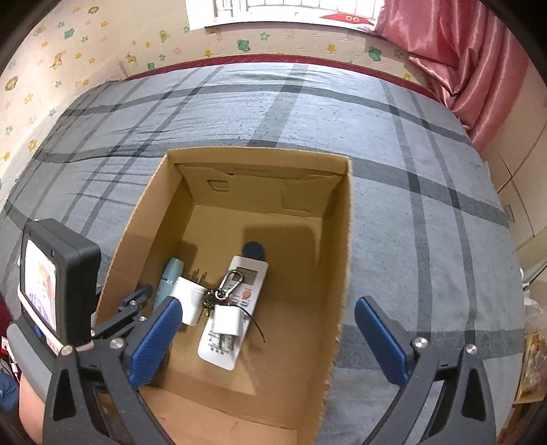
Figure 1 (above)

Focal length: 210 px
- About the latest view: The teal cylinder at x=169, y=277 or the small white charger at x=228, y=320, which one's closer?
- The small white charger.
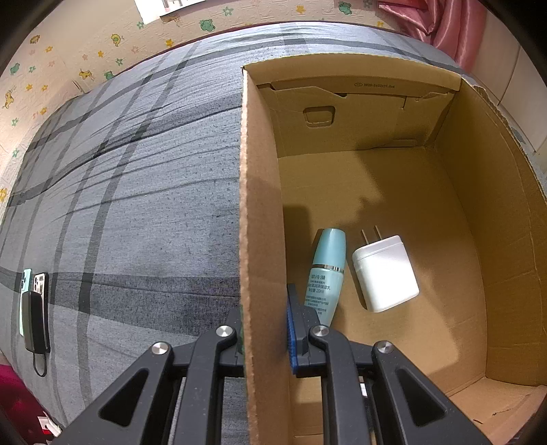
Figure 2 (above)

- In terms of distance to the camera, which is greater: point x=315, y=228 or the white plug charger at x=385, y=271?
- Point x=315, y=228.
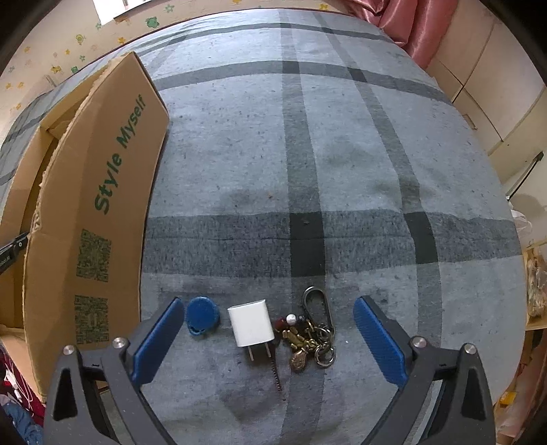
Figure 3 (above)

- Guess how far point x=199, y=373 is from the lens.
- 136 millimeters.
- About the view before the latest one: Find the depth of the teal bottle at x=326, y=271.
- 147 millimeters.
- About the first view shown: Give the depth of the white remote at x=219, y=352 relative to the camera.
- 201 millimeters.
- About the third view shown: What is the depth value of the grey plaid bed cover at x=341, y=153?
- 197 millimeters.
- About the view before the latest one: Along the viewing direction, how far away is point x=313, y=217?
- 190 millimeters.
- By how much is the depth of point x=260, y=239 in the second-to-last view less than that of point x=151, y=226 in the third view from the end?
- 129 millimeters.
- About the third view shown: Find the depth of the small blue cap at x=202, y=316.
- 151 millimeters.
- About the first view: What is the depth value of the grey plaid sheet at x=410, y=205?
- 306 millimeters.
